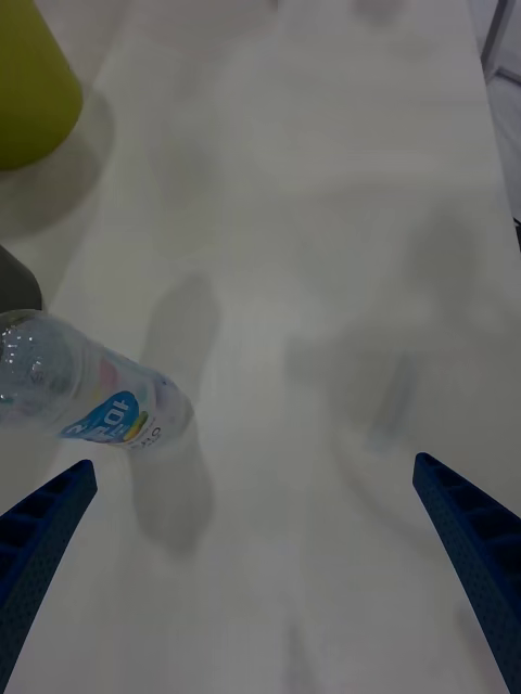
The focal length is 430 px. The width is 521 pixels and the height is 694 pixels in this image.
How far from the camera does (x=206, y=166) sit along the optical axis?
43.0 cm

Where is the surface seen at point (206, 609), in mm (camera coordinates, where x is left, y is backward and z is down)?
(39, -315, 194)

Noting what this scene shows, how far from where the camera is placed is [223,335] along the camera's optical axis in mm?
374

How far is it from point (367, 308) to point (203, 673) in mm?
301

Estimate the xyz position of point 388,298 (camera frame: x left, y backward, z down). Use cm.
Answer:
(-10.7, -35.2, -4.2)

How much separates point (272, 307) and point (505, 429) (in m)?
0.20

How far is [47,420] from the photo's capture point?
0.21m

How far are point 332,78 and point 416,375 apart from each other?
0.31 metres

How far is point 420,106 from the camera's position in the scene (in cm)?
39.9

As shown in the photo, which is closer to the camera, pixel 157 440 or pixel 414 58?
pixel 157 440

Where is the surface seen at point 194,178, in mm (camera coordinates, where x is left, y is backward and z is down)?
(65, -430, -173)

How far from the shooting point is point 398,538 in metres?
0.30

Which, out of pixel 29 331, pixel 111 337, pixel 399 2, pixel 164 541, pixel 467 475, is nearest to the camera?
pixel 29 331

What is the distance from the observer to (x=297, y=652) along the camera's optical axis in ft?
0.97

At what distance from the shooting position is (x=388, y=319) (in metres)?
0.35

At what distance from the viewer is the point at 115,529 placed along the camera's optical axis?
0.35 metres

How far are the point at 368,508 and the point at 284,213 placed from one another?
0.865 feet

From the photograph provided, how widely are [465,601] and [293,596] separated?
11.6 centimetres

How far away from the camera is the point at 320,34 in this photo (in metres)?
0.45

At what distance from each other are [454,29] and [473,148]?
14.1 centimetres

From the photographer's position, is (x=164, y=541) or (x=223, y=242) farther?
(x=223, y=242)

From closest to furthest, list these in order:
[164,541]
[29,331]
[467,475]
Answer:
[29,331] → [467,475] → [164,541]

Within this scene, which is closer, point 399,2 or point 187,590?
point 187,590
